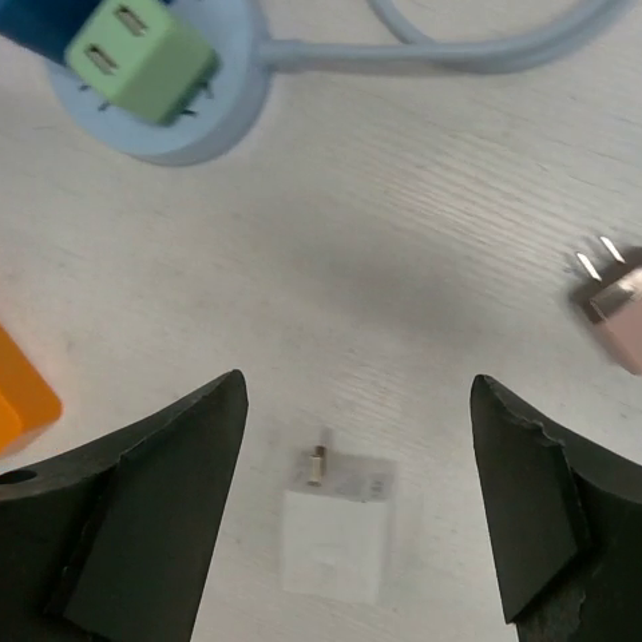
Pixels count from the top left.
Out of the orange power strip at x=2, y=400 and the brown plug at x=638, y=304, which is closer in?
the brown plug

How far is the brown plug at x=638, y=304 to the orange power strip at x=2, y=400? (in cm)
31.3 centimeters

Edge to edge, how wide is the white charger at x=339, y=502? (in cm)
5.2 centimeters

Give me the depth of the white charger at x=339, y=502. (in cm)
25.1 centimeters

